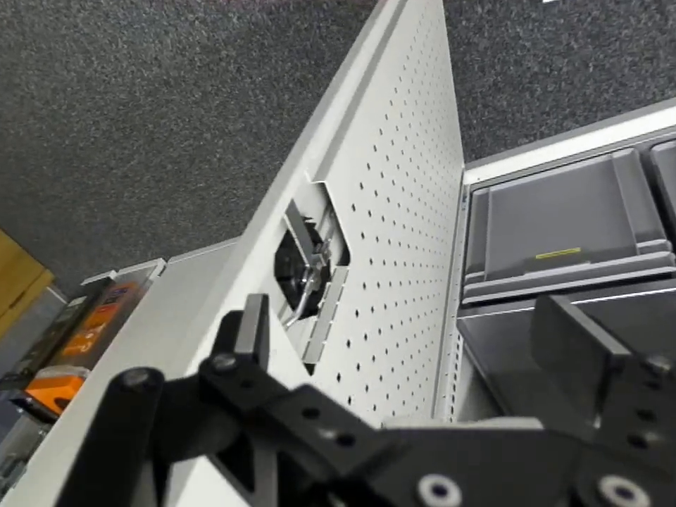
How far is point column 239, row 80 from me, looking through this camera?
144 cm

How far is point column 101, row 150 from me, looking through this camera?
177 cm

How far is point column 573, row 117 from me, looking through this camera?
129 cm

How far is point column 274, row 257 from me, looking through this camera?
36 cm

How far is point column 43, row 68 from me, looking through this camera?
158 cm

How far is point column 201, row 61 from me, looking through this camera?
143 cm

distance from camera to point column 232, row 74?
143 cm

